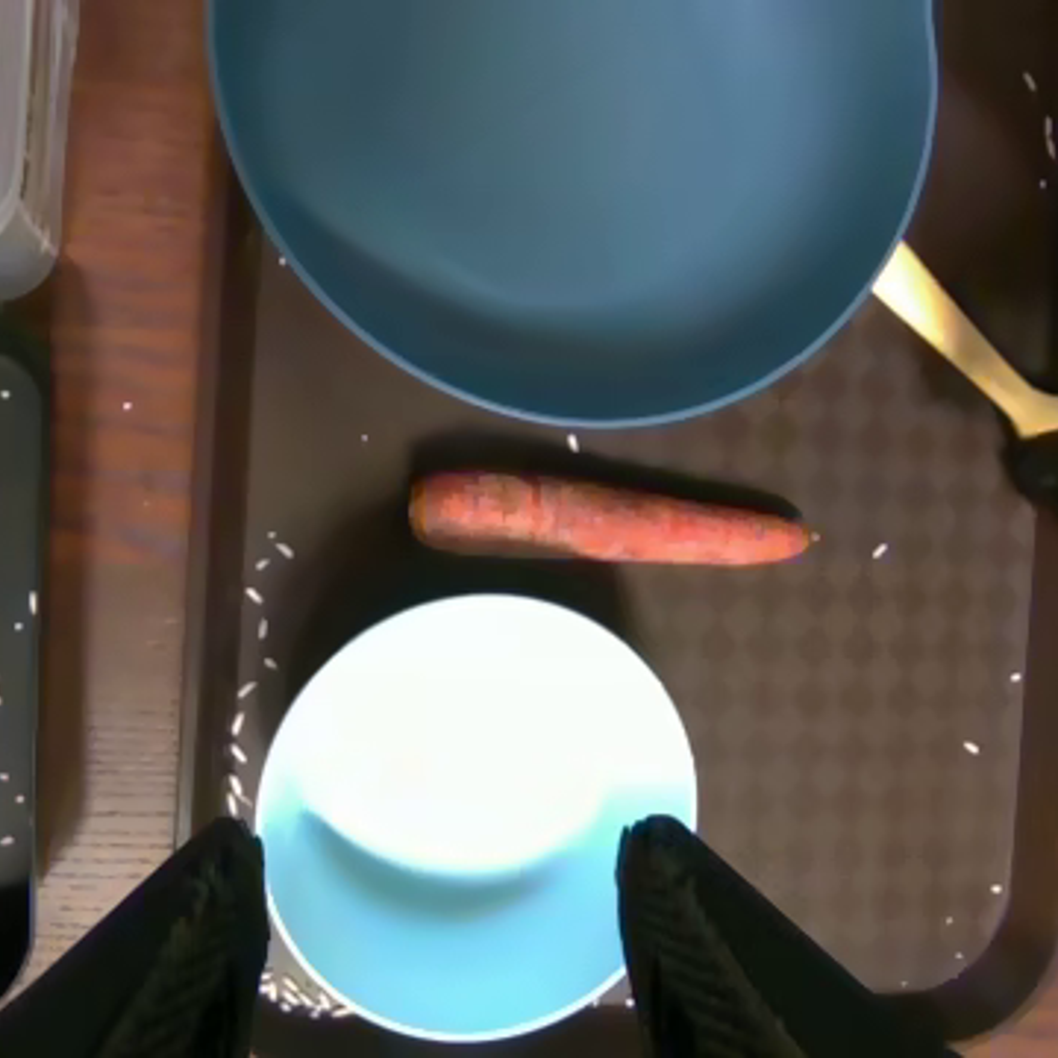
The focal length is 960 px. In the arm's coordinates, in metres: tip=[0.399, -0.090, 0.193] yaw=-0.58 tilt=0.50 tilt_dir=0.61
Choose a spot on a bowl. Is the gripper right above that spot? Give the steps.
Bowl: at (471, 794)
Spot straight below the gripper: (300, 642)
Gap right in the image ≈ 0.053 m
Gap up in the image ≈ -0.048 m
Image right, in the arm's axes = (cos(yaw), sin(yaw)) = (cos(-0.58), sin(-0.58)) = (0.836, -0.548)
Image up, in the arm's axes = (-sin(yaw), cos(yaw)) = (0.548, 0.836)
Move = gap right × image right + gap up × image up = 0.053 × (0.836, -0.548) + (-0.048) × (0.548, 0.836) = (0.018, -0.069) m
Target = tip + move = (0.399, -0.090) + (0.018, -0.069) = (0.417, -0.159) m
Length of the move = √(0.018² + (-0.069)²) = 0.071 m
Lined up (within 0.02 m)? 0.071 ≥ 0.02, so no
